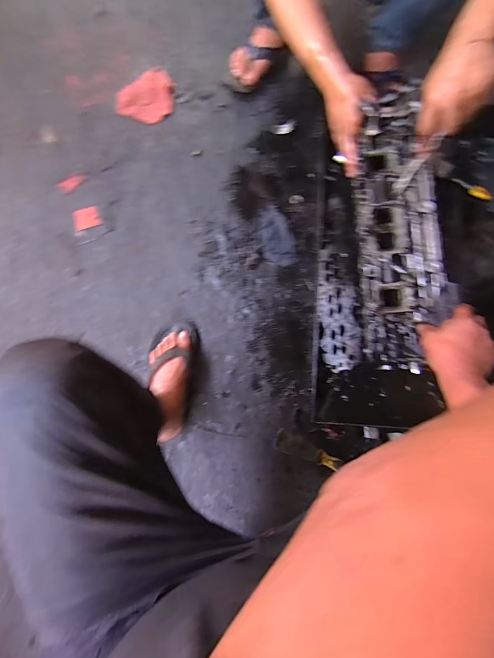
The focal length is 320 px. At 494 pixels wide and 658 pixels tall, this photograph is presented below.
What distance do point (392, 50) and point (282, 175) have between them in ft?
1.192

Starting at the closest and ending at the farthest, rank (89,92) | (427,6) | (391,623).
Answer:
(391,623)
(427,6)
(89,92)

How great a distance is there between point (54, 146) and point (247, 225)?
592mm

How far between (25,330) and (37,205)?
0.332 metres

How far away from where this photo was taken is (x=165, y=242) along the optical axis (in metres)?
0.807

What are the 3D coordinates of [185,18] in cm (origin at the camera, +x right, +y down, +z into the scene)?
(-18.3, -92.9, 95.3)

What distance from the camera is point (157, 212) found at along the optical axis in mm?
821

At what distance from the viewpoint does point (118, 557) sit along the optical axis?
0.324m

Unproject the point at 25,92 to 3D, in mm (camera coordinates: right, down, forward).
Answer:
(-639, -683, 918)

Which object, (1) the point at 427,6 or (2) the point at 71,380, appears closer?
(2) the point at 71,380

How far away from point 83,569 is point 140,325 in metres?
0.531

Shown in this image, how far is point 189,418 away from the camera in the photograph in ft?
2.394

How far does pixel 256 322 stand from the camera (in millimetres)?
761

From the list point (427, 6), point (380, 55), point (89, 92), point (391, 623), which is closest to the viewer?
point (391, 623)

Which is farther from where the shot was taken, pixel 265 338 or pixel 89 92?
pixel 89 92

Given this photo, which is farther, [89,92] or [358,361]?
[89,92]

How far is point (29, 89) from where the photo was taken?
0.917 metres

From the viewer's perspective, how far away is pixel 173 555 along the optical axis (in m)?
0.346

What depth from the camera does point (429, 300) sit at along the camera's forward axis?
52.0 cm

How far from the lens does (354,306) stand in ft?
2.571

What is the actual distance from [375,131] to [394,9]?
344mm

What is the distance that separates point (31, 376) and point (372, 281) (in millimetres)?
526

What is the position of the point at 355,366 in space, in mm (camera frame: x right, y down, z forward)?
(268, 93, 784)
